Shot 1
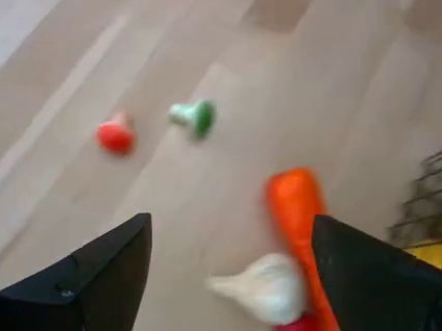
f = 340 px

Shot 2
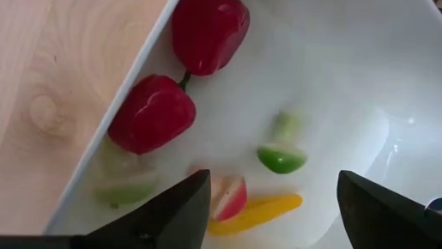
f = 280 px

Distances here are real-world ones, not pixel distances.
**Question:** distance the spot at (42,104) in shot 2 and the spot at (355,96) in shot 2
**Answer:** That's roughly 178 millimeters.

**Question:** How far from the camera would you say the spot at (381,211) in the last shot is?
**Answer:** Depth: 69 millimeters.

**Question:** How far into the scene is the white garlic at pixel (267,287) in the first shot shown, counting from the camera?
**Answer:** Looks like 224 millimeters.

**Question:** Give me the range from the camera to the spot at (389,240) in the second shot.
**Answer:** Depth: 62 millimeters.

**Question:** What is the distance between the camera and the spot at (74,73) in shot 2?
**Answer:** Maybe 126 millimeters.

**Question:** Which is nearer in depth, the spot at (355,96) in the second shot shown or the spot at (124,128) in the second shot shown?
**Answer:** The spot at (124,128) in the second shot shown, by the look of it.

